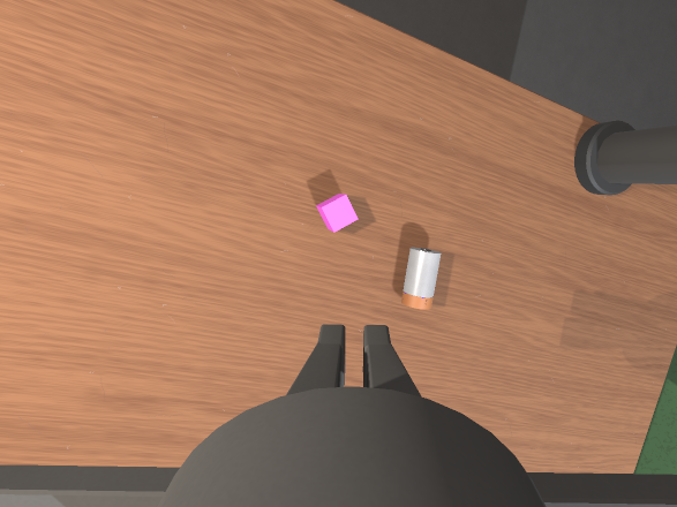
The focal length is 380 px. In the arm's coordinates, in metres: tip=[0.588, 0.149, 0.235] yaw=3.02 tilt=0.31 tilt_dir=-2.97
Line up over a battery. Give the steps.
Battery: pixel (420, 278)
Going straight down, the gripper lands at: (278, 238)
Gap right in the image ≈ 0.142 m
Gap up in the image ≈ -0.042 m
Image right, in the arm's axes = (cos(yaw), sin(yaw)) = (cos(3.02), sin(3.02)) = (-0.993, 0.121)
Image up, in the arm's axes = (-sin(yaw), cos(yaw)) = (-0.121, -0.993)
Move = gap right × image right + gap up × image up = 0.142 × (-0.993, 0.121) + (-0.042) × (-0.121, -0.993) = (-0.136, 0.059) m
Target = tip + move = (0.588, 0.149) + (-0.136, 0.059) = (0.452, 0.208) m
Length of the move = √((-0.136)² + 0.059²) = 0.148 m
Already lined up (within 0.02 m)? 0.148 ≥ 0.02, so no
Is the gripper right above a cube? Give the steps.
Cube: pixel (337, 212)
Going straight down, the gripper lands at: (278, 238)
Gap right in the image ≈ 0.054 m
Gap up in the image ≈ 0.028 m
Image right, in the arm's axes = (cos(yaw), sin(yaw)) = (cos(3.02), sin(3.02)) = (-0.993, 0.121)
Image up, in the arm's axes = (-sin(yaw), cos(yaw)) = (-0.121, -0.993)
Move = gap right × image right + gap up × image up = 0.054 × (-0.993, 0.121) + 0.028 × (-0.121, -0.993) = (-0.057, -0.021) m
Target = tip + move = (0.588, 0.149) + (-0.057, -0.021) = (0.531, 0.128) m
Length of the move = √((-0.057)² + (-0.021)²) = 0.061 m
Lined up (within 0.02 m)? 0.061 ≥ 0.02, so no
